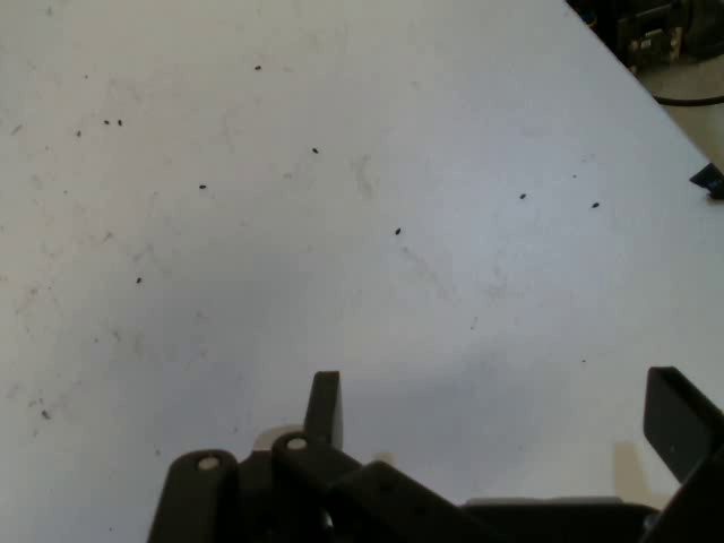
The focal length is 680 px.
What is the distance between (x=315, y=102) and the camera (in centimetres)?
32.0

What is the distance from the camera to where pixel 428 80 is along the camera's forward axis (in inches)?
12.18

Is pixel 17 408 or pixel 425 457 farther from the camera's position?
pixel 17 408

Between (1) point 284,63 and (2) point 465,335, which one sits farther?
(1) point 284,63

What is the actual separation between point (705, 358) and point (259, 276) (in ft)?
0.614

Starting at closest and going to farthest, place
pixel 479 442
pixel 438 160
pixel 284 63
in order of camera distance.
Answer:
1. pixel 479 442
2. pixel 438 160
3. pixel 284 63

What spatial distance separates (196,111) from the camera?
333 millimetres

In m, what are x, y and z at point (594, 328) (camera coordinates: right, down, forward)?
(0.093, 0.023, 0.277)

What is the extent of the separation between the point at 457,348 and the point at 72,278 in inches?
7.35

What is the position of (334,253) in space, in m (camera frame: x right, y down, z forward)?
(-0.013, -0.008, 0.305)

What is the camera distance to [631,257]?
27.8cm

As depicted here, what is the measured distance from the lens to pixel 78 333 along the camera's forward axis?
32.6 centimetres

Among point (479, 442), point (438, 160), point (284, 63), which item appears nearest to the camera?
point (479, 442)

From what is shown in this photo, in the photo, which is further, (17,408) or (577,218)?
(17,408)

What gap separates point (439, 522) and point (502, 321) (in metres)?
0.191

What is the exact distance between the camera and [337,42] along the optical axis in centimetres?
32.3

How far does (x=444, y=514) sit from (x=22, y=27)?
364 mm

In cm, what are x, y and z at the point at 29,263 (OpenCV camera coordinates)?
(-16.2, -0.5, 33.8)

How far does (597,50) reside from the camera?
0.966 feet

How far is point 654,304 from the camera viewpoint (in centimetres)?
27.3

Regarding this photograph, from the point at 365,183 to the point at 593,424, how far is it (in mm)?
139

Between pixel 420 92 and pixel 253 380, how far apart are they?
0.490 ft

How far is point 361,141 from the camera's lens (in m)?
0.312
